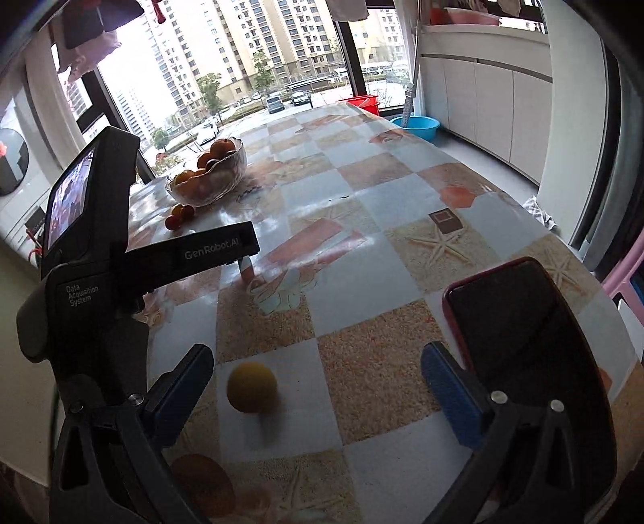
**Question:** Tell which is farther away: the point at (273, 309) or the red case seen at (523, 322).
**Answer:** point at (273, 309)

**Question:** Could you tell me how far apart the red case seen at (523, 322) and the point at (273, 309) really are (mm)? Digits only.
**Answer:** 150

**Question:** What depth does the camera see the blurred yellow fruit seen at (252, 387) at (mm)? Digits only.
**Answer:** 108

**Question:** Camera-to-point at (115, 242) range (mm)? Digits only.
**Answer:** 84

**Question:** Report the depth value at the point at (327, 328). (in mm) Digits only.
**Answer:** 139

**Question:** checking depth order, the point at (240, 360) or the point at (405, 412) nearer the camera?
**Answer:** point at (405, 412)

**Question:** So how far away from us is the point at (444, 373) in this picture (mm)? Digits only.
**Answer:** 83

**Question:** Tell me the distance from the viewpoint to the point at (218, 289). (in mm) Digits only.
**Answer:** 185

